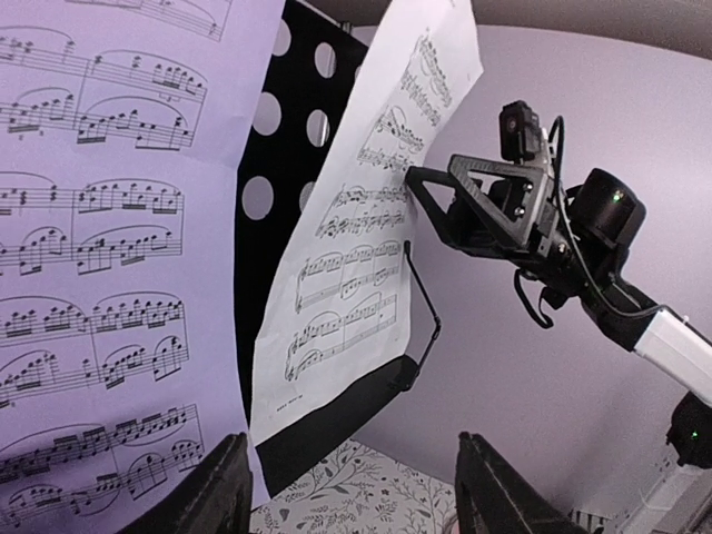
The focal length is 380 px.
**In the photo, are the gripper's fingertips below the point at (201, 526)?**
no

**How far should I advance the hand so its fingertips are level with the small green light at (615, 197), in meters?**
roughly 0.222 meters

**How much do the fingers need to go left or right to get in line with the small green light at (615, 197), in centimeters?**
right: 23.9 centimeters

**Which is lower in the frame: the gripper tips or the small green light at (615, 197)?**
the gripper tips

